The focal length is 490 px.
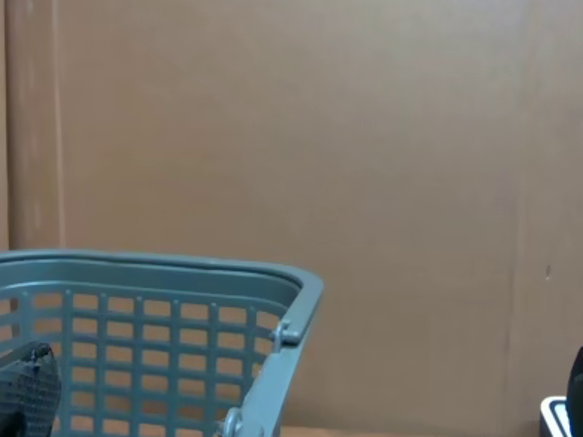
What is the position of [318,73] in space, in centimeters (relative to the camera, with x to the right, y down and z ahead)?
(3.6, -19.2, 63.5)

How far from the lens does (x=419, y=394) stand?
671mm

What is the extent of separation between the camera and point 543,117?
58.8cm

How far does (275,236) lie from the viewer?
26.75 inches

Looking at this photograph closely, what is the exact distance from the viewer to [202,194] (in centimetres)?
69.2

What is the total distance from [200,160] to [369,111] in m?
0.24

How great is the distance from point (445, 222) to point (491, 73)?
0.20 metres

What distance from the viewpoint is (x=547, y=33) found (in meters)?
0.57

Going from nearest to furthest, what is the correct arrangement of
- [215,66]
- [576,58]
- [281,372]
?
1. [281,372]
2. [576,58]
3. [215,66]

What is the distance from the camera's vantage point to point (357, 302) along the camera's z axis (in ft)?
2.20

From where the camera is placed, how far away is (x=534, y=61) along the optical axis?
0.58 m

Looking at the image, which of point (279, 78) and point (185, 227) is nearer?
point (279, 78)

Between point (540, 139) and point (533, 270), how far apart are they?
0.554ft

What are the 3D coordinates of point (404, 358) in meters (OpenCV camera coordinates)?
(0.156, 0.193, 0.669)

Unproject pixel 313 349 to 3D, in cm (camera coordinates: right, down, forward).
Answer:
(3.2, 18.6, 69.3)

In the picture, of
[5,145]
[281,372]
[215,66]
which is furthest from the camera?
[5,145]

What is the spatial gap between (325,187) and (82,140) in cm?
36.5

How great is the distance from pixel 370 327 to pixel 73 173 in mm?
487

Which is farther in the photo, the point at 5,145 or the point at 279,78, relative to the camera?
the point at 5,145

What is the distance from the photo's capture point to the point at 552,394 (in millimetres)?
90

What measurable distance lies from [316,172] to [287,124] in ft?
0.25

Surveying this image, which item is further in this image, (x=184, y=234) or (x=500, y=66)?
(x=184, y=234)

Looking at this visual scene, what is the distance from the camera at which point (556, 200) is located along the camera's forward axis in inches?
23.61
